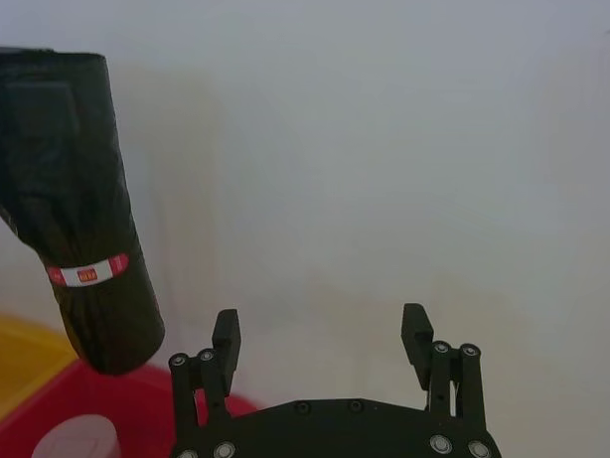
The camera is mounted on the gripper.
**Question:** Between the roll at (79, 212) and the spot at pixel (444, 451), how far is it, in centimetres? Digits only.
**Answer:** 15.9

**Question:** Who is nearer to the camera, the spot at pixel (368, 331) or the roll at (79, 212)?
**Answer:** roll at (79, 212)

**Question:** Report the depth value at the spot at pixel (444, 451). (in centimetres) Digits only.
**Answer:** 9.5

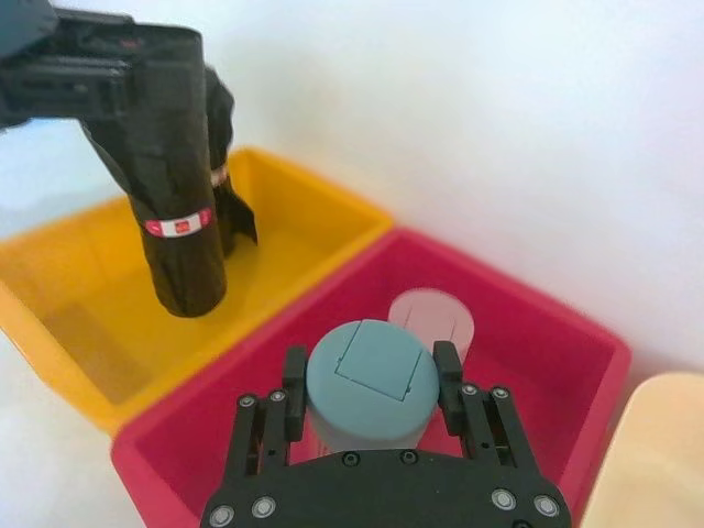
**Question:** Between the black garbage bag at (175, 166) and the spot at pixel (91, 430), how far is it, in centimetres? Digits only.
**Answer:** 18.4

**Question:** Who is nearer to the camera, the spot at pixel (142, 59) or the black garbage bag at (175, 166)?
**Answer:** spot at pixel (142, 59)

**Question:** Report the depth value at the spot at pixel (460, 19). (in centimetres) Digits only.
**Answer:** 25.4

